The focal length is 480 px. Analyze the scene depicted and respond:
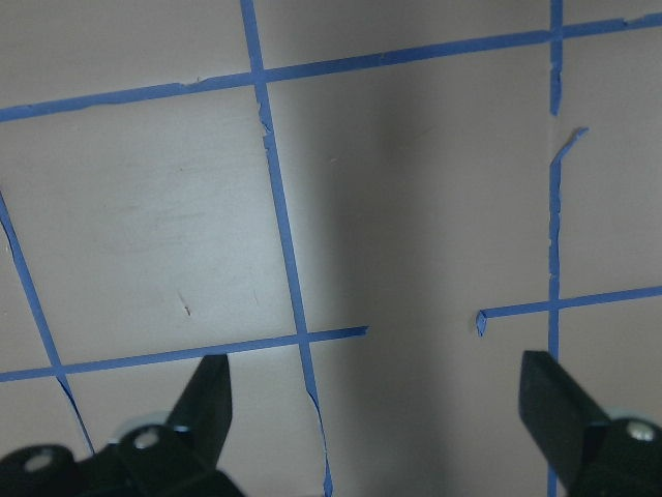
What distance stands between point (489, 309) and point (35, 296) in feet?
1.379

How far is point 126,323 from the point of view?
0.452 m

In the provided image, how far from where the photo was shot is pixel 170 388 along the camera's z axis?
47.7 centimetres

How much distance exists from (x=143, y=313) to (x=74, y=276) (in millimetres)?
67

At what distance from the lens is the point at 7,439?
49.3 centimetres

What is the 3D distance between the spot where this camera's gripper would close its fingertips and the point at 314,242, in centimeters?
27.8

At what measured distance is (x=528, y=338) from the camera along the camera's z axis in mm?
469

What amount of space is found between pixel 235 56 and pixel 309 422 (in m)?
0.353

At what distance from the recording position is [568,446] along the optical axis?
113 mm

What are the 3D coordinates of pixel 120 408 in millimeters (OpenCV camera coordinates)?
(-219, 162, 484)

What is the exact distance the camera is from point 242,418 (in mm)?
491

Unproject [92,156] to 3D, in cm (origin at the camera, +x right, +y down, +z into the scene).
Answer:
(-20.5, -7.4, 40.1)

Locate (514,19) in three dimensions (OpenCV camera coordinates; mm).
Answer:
(137, -178, 378)

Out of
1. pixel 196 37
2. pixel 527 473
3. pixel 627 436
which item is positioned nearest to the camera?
pixel 627 436

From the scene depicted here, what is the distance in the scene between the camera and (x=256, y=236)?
0.428 m

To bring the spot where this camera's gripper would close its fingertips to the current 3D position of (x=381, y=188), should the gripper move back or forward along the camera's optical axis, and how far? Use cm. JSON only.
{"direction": "forward", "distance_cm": 26.0}

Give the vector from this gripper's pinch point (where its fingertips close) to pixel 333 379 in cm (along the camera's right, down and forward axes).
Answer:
(-1.7, 9.3, 32.0)

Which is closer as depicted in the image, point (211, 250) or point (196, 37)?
point (196, 37)

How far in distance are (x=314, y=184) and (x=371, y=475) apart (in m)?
0.321

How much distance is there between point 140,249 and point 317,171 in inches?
6.73

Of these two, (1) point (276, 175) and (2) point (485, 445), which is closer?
(1) point (276, 175)

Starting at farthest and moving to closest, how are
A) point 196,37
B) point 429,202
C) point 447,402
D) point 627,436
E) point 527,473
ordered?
point 527,473
point 447,402
point 429,202
point 196,37
point 627,436

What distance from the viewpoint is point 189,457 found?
9.4 centimetres

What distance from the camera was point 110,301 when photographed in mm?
444

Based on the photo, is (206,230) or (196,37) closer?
(196,37)

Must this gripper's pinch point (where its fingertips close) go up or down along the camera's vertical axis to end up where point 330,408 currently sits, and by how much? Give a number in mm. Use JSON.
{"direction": "down", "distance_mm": 125}

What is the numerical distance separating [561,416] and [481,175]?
0.325m
